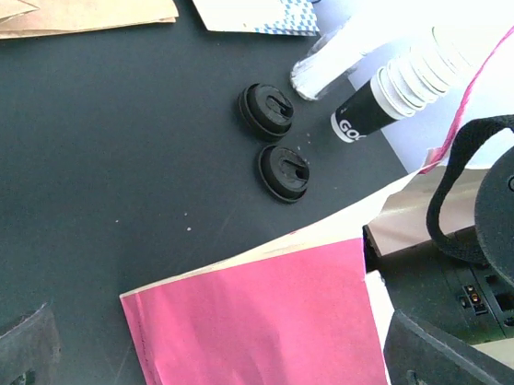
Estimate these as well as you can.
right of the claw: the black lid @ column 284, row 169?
Yes.

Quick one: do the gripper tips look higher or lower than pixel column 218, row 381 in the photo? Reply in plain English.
The gripper tips are higher in the photo.

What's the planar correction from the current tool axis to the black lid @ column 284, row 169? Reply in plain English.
The gripper should go 3.2 in right and 3.7 in down.

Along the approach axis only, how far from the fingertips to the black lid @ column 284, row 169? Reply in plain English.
15.6 in along the approach axis.

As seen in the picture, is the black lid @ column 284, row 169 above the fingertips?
Yes.

